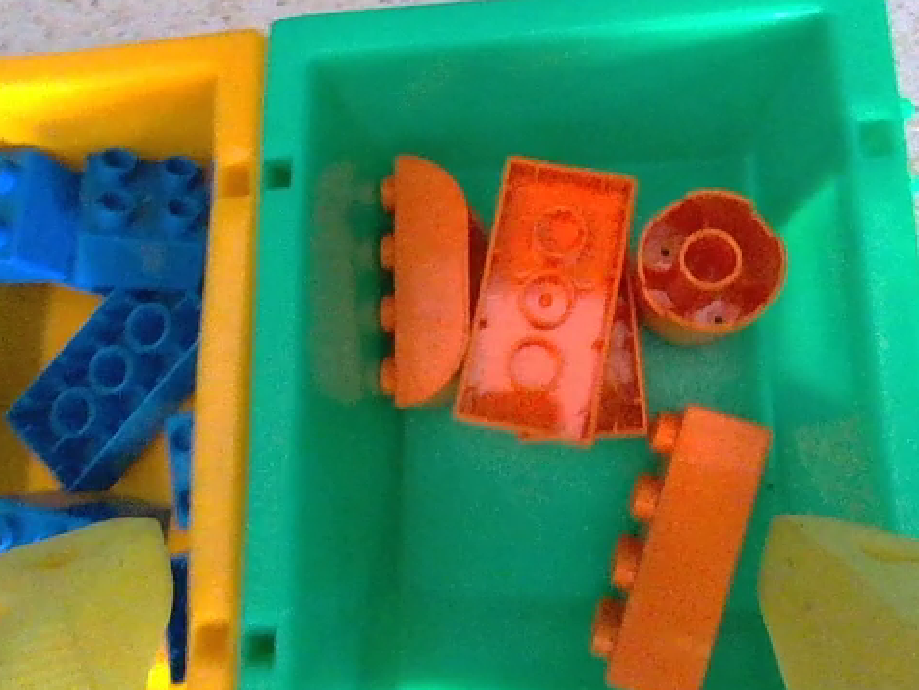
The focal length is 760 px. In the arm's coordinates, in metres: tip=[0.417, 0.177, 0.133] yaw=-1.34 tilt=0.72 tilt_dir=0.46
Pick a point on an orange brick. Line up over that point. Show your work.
Orange brick: at (681, 557)
Spot straight below the gripper: (545, 502)
Gap right in the picture ≈ 0.032 m
Gap up in the picture ≈ -0.009 m
Picture right, in the arm's axes = (cos(yaw), sin(yaw)) = (cos(-1.34), sin(-1.34)) = (0.229, -0.973)
Picture up, in the arm's axes = (-sin(yaw), cos(yaw)) = (0.973, 0.229)
Move = gap right × picture right + gap up × picture up = 0.032 × (0.229, -0.973) + (-0.009) × (0.973, 0.229) = (-0.001, -0.033) m
New position = tip + move = (0.417, 0.177) + (-0.001, -0.033) = (0.416, 0.144) m
Length of the move = √((-0.001)² + (-0.033)²) = 0.033 m
Lined up before the move (within 0.02 m)? 0.033 ≥ 0.02, so no
